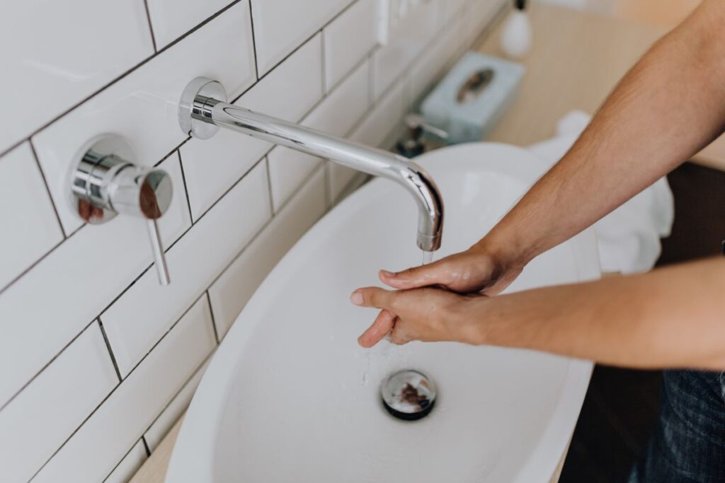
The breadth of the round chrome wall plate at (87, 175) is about 7.0 centimeters.
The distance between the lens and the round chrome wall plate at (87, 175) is 80.7 centimeters.
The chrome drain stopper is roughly 5.7 centimeters across.
